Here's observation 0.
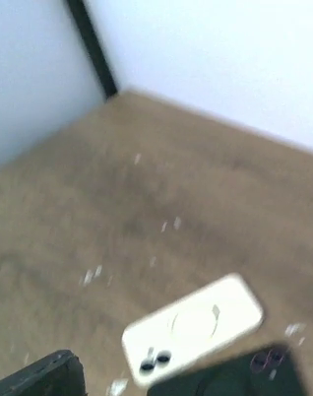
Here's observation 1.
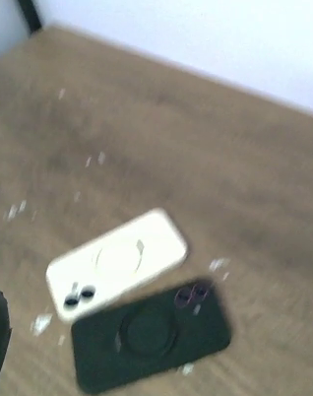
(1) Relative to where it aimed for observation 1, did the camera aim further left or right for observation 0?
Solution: Left
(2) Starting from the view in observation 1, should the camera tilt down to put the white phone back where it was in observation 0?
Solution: No
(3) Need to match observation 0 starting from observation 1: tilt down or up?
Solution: Up
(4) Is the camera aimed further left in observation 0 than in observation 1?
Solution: Yes
